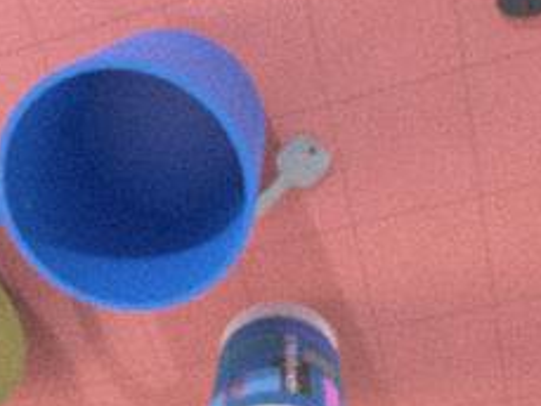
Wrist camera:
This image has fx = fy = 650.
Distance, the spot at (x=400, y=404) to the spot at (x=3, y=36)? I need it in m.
0.269
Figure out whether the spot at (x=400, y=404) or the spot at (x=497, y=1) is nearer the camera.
spot at (x=497, y=1)
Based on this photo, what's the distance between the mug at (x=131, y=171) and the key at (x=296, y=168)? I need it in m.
0.077
